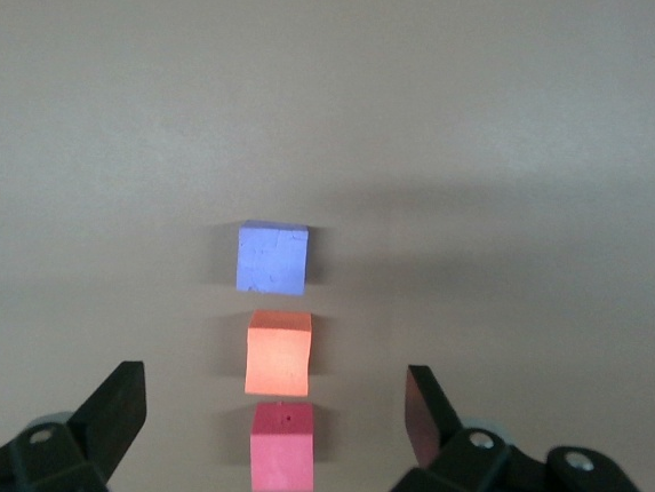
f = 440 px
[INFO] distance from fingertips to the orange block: 25.1 cm
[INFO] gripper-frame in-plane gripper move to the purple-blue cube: 2.0 cm to the left / 1.4 cm up
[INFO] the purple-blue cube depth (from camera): 40.0 cm
